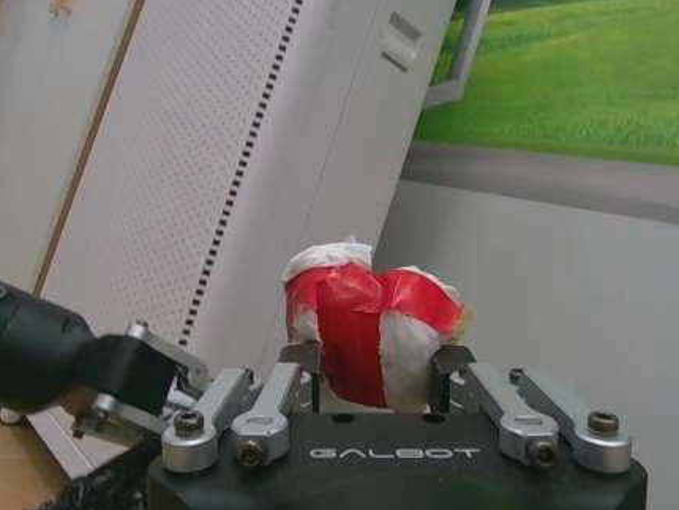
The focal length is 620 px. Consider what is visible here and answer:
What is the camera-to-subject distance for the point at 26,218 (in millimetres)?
1318

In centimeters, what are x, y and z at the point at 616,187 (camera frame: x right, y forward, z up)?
(43.5, 96.1, 10.7)

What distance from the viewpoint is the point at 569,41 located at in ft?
3.524

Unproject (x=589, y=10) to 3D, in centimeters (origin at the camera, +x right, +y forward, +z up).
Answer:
(44.2, 106.0, 43.2)

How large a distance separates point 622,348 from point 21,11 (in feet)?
5.921

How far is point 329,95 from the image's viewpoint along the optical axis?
87.1 cm

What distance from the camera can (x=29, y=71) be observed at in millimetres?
1552

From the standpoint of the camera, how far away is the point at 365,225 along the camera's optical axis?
0.981m

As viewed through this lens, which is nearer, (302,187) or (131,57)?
(302,187)

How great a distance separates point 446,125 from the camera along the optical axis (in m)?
1.228

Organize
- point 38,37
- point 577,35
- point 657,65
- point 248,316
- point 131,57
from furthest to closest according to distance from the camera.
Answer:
point 38,37 → point 131,57 → point 577,35 → point 657,65 → point 248,316

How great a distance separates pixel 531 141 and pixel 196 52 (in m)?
0.595

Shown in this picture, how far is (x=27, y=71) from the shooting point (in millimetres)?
1562

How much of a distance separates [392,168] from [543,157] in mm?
278

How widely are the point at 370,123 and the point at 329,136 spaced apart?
3.36 inches

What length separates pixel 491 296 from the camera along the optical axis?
1.076m

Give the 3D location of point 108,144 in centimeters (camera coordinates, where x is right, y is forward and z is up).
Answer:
(-43.4, 115.0, 20.8)

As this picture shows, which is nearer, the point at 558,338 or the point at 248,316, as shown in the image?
the point at 248,316

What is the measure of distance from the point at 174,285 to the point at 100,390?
24.73 inches

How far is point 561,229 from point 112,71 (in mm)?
907

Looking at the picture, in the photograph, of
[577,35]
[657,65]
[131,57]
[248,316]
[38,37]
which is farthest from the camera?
[38,37]

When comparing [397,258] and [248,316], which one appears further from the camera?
[397,258]

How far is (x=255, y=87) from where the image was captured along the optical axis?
2.772ft
